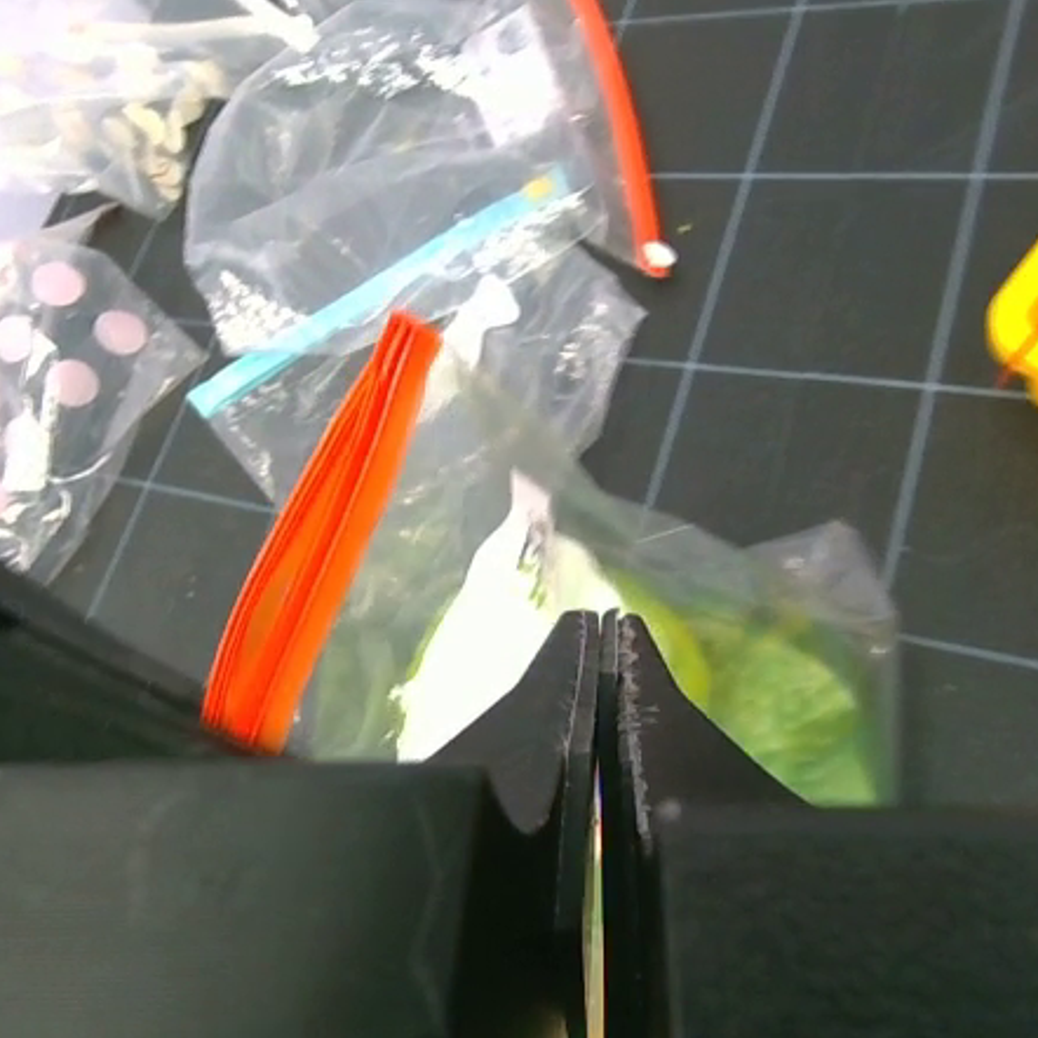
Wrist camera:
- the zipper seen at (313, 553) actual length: 8.8 centimetres
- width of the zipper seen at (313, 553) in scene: 1.6 centimetres
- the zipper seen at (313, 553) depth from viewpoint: 16.6 centimetres
